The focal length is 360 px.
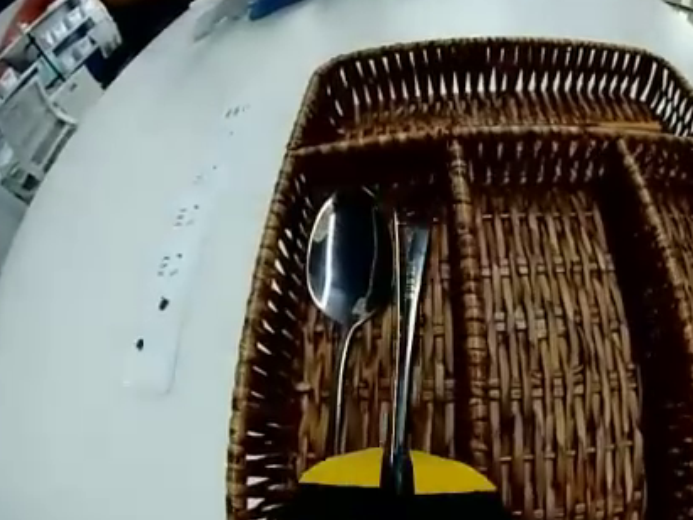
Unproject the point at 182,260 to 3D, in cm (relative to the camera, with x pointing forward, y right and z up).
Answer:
(23.8, -11.9, 0.0)

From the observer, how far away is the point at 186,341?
7.96 inches

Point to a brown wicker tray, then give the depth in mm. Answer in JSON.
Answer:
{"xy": [515, 58], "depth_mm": 190}

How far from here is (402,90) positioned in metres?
0.227

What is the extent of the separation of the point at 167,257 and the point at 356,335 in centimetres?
16.9

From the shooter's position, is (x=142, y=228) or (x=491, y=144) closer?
(x=491, y=144)

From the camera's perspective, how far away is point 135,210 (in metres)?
0.298

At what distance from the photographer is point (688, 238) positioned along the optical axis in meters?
0.126

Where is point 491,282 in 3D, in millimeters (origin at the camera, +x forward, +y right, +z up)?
(153, 66, -10)

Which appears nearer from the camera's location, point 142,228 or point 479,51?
point 479,51

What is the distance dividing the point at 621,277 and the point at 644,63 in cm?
16.7

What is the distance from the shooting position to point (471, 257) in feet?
0.404

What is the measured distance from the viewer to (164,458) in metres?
0.169

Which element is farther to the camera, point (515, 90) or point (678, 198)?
point (515, 90)

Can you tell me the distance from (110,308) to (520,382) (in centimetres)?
29.3

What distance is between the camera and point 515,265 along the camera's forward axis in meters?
0.152

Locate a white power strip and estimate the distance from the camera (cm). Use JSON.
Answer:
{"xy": [169, 279], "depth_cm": 23.5}

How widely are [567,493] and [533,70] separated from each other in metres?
0.247

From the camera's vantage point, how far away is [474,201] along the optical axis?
17.3 cm
